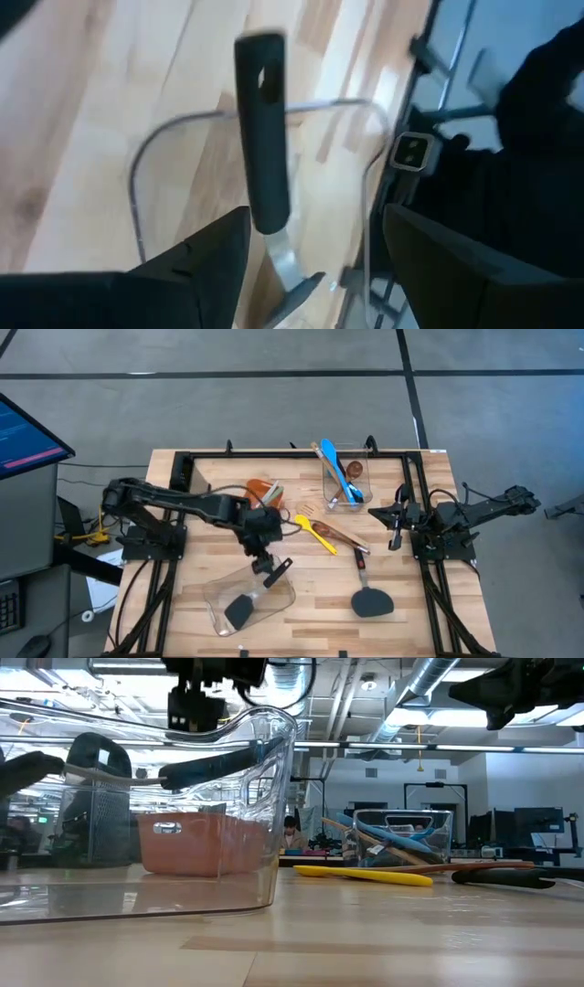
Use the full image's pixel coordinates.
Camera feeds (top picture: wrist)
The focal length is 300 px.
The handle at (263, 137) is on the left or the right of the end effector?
left

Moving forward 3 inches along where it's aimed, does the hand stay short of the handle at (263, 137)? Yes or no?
no

